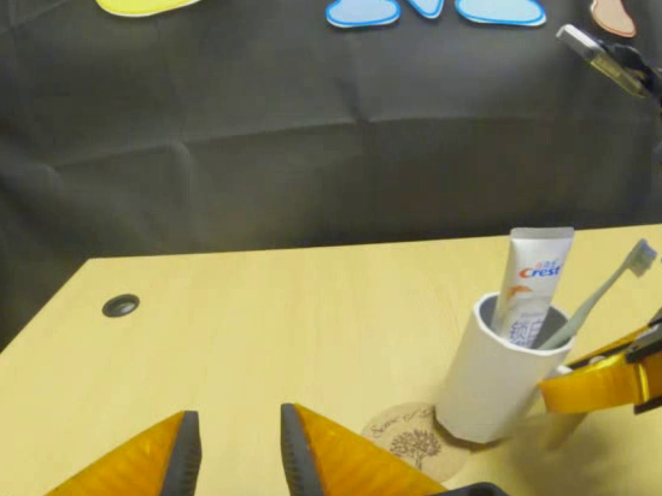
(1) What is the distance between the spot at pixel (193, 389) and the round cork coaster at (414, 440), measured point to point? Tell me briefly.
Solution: ~215 mm
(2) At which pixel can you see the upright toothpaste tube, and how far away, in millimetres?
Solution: (532, 283), 231 mm
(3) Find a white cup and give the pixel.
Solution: (492, 373)
